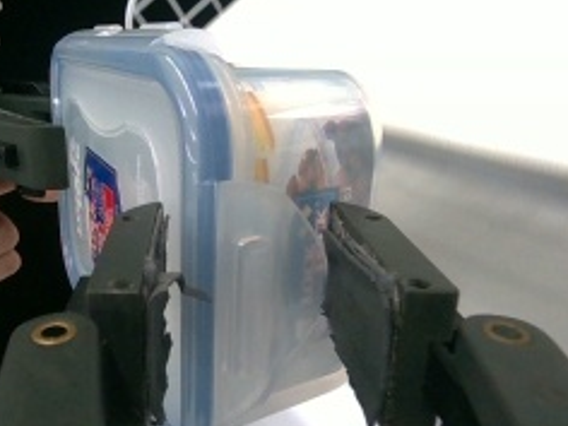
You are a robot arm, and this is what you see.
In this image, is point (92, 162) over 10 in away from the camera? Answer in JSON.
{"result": false}
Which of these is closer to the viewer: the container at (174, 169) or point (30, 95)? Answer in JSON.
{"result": "container at (174, 169)"}
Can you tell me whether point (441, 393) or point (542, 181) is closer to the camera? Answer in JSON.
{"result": "point (441, 393)"}
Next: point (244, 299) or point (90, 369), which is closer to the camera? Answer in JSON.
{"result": "point (90, 369)"}
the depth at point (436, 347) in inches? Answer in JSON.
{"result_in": 3.0}
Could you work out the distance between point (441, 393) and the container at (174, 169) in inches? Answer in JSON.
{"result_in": 2.4}
